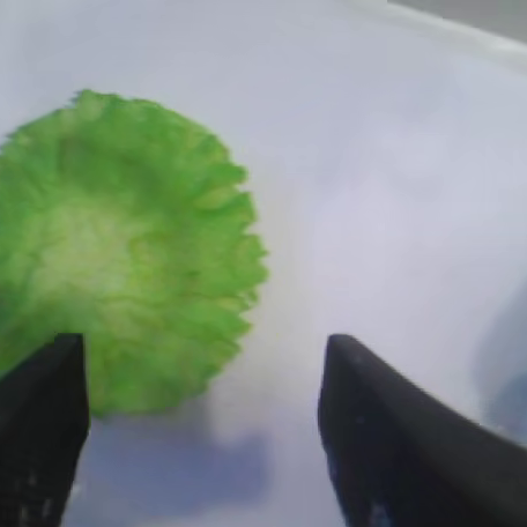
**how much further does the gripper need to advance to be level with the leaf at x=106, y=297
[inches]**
3.0in

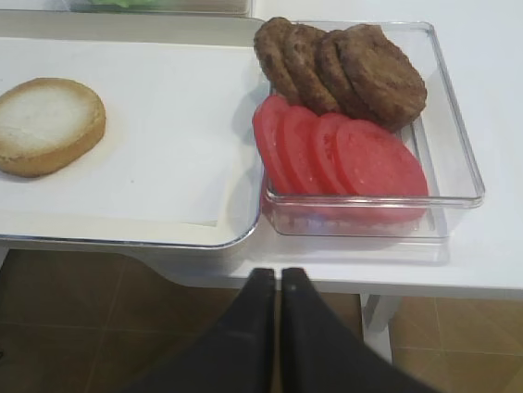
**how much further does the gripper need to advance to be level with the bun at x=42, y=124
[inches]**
9.6in

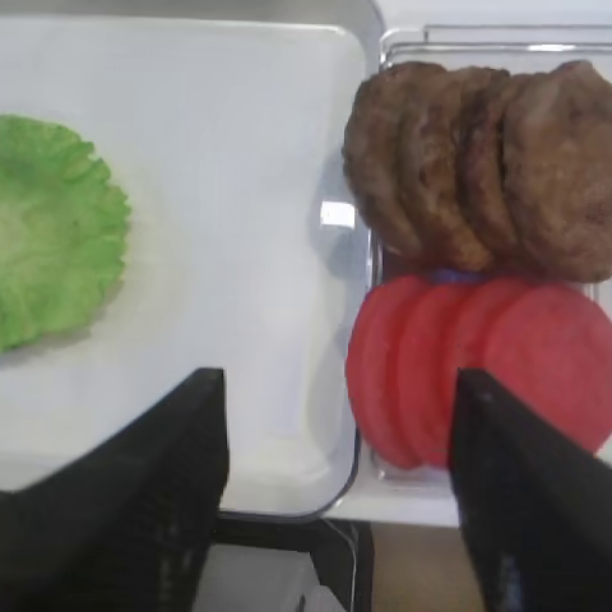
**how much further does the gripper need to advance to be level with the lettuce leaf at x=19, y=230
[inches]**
7.1in

